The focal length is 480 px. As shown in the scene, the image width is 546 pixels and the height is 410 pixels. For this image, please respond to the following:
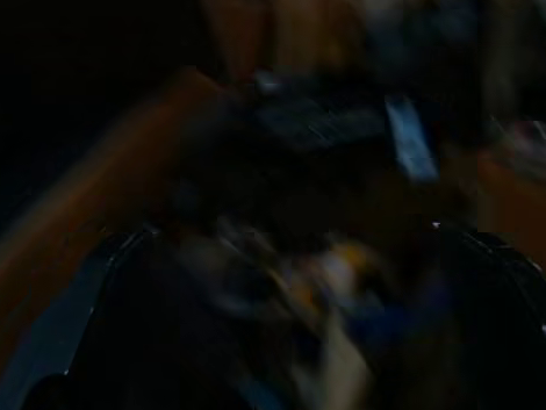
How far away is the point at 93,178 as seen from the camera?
366 mm

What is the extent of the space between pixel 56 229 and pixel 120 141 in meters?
0.09

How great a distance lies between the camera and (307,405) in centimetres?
37.6

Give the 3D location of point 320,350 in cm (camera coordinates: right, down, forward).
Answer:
(3.6, 11.0, 37.0)

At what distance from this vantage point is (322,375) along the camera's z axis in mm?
368

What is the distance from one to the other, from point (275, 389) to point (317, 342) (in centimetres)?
5.6

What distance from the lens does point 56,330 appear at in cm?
7.4

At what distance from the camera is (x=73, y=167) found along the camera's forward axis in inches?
14.84

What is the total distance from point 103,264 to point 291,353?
0.30 metres

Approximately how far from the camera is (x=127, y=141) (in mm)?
389

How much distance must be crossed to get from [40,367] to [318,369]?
32.5 cm

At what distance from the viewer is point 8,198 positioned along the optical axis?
0.36 metres

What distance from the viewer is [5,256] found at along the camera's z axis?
32.2 cm

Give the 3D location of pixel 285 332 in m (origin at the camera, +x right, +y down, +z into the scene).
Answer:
(0.009, 0.095, 0.364)

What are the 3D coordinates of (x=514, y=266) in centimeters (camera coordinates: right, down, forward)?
(4.2, 1.1, 8.5)

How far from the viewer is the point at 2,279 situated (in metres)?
0.32
